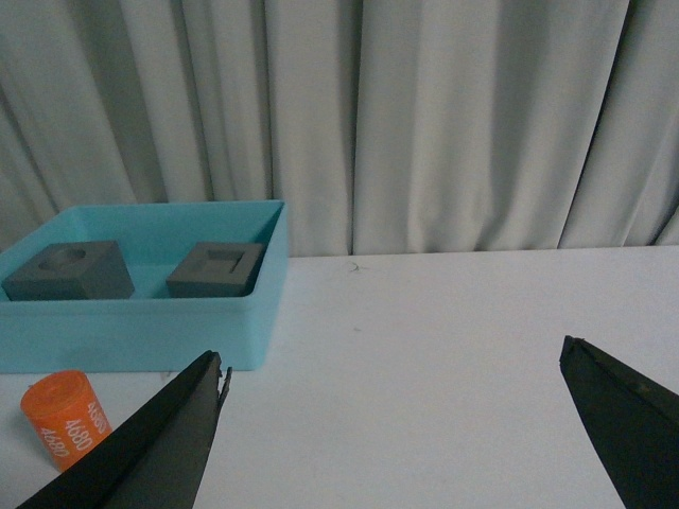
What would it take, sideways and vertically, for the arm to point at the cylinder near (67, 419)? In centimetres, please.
left: 22 / down: 20
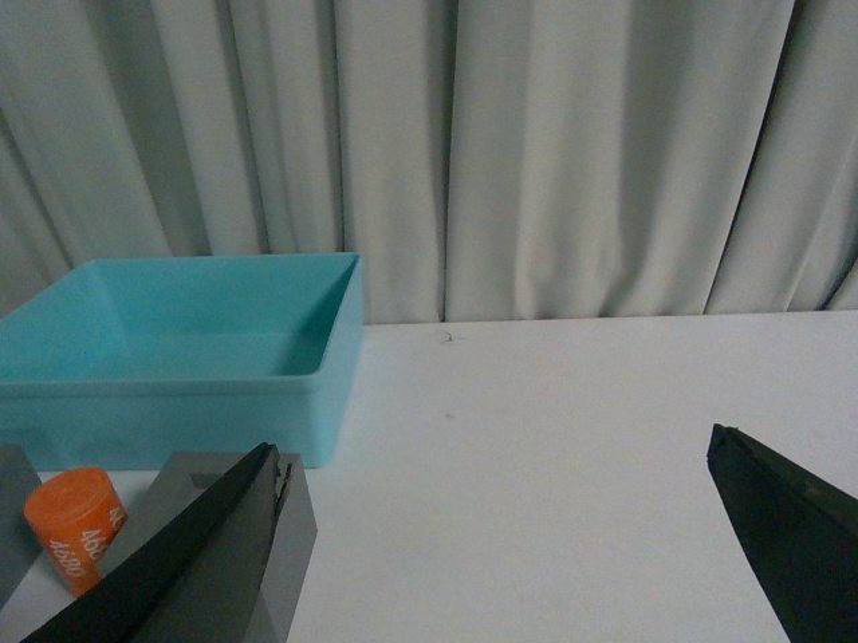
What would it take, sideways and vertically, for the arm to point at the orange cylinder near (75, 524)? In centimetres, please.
left: 22 / down: 19
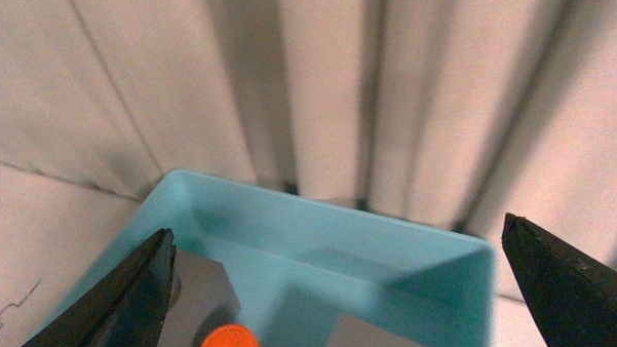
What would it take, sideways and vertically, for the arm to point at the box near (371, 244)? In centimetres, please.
right: 6 / down: 19
